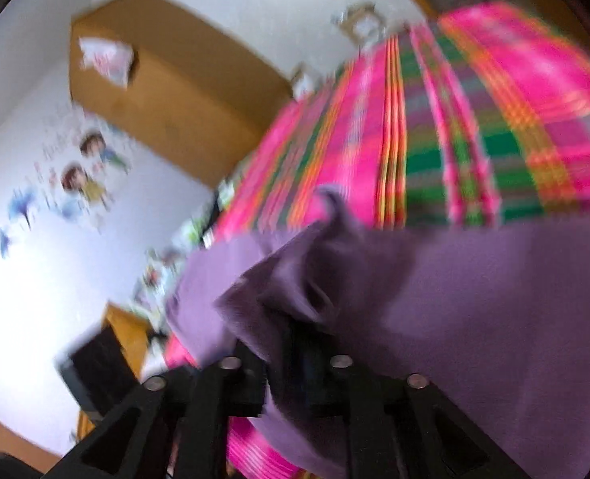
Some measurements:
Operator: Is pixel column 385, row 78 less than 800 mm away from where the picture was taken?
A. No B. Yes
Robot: B.
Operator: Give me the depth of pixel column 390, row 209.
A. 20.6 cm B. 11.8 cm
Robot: A.
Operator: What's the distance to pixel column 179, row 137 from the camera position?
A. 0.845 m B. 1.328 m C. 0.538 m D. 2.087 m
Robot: B.
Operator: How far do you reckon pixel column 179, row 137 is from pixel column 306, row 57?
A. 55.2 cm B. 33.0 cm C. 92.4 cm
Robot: C.
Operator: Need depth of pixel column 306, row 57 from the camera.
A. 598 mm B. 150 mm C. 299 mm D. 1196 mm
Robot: D.
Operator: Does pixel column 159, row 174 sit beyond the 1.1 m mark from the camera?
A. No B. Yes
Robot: B.
